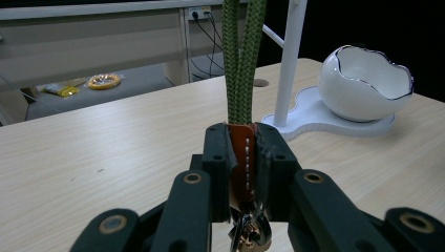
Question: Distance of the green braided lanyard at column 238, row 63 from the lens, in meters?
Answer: 0.080 meters

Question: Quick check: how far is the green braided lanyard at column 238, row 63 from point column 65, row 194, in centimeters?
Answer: 28.5 centimeters

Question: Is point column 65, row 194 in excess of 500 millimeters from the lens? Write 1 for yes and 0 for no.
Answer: 0

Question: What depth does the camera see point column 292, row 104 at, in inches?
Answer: 18.0 inches

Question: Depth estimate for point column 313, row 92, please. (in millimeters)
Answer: 466 millimeters

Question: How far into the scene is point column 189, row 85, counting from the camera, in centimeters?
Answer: 53.4 centimeters

